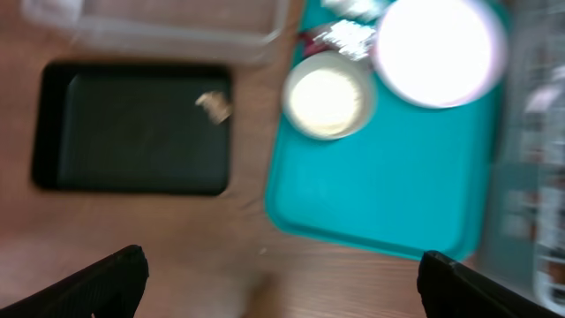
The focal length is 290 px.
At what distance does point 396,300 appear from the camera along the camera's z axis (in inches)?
15.91

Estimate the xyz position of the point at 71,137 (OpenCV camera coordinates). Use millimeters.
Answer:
(-314, -33, 422)

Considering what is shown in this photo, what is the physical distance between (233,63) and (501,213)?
0.431 meters

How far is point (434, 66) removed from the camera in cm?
43.4

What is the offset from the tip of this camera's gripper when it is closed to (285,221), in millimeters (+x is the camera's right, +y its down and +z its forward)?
(4, 54, 315)

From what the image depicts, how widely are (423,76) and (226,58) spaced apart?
0.983 feet

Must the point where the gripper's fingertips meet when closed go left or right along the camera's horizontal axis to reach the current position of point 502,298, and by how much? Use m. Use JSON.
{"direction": "right", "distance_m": 0.050}

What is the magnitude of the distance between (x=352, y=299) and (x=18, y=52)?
62.3 centimetres

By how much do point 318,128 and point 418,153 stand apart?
15.5 cm

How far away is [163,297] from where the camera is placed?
1.320 feet

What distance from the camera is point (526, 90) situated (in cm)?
37.6

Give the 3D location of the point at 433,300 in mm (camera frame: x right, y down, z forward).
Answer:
(46, 43, 87)

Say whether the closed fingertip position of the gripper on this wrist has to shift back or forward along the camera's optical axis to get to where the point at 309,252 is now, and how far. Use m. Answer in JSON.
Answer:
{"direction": "forward", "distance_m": 0.314}

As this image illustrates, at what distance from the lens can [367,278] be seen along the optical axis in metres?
0.407

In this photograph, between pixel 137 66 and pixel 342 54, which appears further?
pixel 137 66

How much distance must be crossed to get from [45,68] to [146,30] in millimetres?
161

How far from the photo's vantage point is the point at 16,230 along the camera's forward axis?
411mm

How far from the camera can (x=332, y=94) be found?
418 millimetres

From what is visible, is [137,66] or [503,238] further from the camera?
[137,66]

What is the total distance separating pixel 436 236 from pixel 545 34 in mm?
298

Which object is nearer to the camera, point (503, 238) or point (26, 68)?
point (503, 238)

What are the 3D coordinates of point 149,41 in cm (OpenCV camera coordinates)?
(-20.7, -18.2, 44.0)

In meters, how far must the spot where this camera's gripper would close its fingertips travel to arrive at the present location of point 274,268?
0.334

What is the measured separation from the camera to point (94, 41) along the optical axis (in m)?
0.426

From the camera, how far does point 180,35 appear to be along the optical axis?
44.2cm
